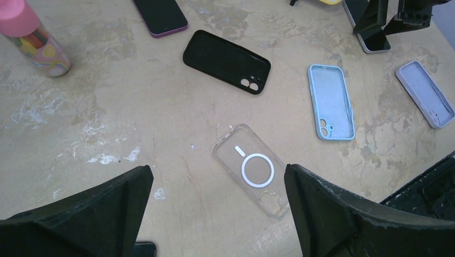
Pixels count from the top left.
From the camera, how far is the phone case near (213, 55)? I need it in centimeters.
40.8 centimeters
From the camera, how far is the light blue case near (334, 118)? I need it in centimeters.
43.1 centimeters
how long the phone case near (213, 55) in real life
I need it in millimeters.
153 millimeters
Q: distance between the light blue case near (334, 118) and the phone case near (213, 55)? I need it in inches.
9.8 inches
